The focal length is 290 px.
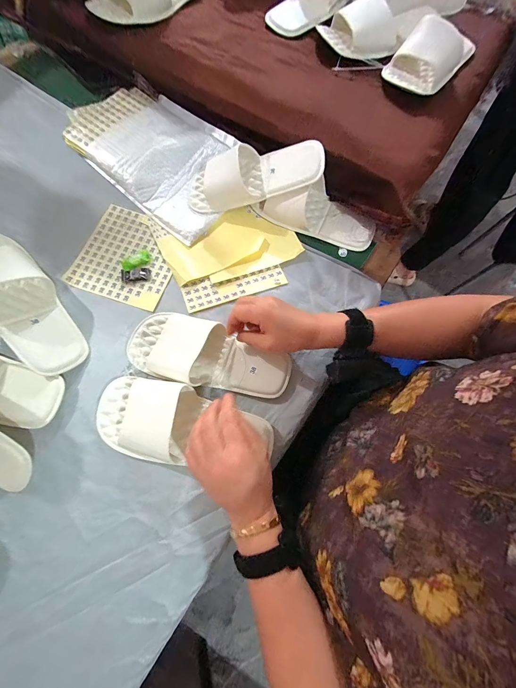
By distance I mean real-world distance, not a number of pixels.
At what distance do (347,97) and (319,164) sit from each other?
0.15 m

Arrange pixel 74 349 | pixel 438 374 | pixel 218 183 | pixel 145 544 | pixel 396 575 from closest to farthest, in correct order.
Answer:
pixel 396 575
pixel 438 374
pixel 145 544
pixel 74 349
pixel 218 183

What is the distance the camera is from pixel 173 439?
38.6 cm

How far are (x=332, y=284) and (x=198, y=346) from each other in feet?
0.82

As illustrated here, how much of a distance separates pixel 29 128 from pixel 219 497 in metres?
0.76

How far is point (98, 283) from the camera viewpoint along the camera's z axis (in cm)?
46.9

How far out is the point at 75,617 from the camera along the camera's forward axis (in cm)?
34.4

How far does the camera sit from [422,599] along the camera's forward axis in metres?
0.18

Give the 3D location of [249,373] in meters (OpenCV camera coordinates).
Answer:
(-0.013, 0.043, 0.421)

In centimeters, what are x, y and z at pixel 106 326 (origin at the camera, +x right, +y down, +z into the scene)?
(-23.4, -2.7, 44.8)

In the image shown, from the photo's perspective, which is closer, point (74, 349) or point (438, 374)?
point (438, 374)

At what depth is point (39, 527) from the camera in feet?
1.19

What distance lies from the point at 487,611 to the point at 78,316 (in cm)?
53.0

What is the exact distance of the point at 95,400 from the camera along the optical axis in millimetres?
410

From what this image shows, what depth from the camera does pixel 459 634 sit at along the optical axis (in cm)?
16.2

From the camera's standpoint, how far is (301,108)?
1.593 feet

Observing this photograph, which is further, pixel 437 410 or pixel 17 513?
pixel 17 513

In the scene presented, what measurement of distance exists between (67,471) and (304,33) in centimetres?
82.3

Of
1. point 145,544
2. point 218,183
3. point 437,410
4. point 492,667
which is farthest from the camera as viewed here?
point 218,183

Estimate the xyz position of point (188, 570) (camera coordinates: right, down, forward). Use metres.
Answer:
(-0.086, 0.281, 0.361)

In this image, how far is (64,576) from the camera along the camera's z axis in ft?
1.16

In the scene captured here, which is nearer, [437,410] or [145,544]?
[437,410]

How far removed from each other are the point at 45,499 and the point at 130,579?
147 mm
